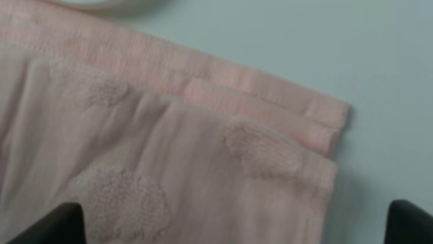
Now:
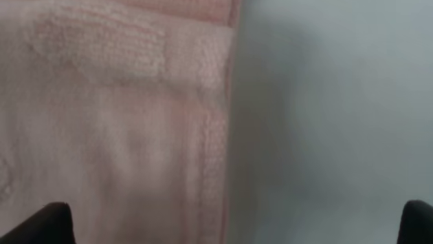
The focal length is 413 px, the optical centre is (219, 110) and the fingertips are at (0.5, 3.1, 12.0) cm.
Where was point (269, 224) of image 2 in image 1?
out of view
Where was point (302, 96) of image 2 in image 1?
[364, 226]
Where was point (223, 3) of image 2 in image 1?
[323, 152]
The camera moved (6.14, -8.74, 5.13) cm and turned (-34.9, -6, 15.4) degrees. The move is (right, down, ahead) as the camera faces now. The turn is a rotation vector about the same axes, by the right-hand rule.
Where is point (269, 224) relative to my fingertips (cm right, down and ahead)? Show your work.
Match in image 1: out of view, so can't triangulate
Depth: about 15.3 cm
Right of the camera = (x - centre x) * depth / focal length = (269 - 219) * 15.3 / 413 = 1.9 cm
Down from the camera = (y - centre y) * depth / focal length = (224 - 110) * 15.3 / 413 = 4.2 cm
From the fingertips = (right, down, depth) - fingertips = (1.9, 4.2, 15.3) - (0.5, 3.1, 12.0) = (1.4, 1.1, 3.3) cm
Between the fingers? no
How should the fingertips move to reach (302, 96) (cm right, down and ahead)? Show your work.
Match in image 1: (364, 226)
Lens distortion: small
Corrected for the turn = (364, 226) rotated by (34.9, 6, -15.4) degrees = (416, -87)
Disparity in y = -87 - 96 = -183 px
Pixels from centre = -87 - 110 = -197 px
Depth = (focal length * move down - pixels from centre * move ahead) / disparity = (413 * (-8.74) - (-197) * 5.13) / (-183) = (-3609.62 - (-1010.61)) / (-183) = -2599.01 / (-183) = 14.2 cm
Right of the camera = (x - centre x) * depth / focal length = (302 - 219) * 14.2 / 413 = 2.9 cm
Down from the camera = (y - centre y) * depth / focal length = (96 - 110) * 14.2 / 413 = -0.5 cm
From the fingertips = (right, down, depth) - fingertips = (2.9, -0.5, 14.2) - (0.5, 3.1, 12.0) = (2.4, -3.6, 2.2) cm
Between the fingers? no
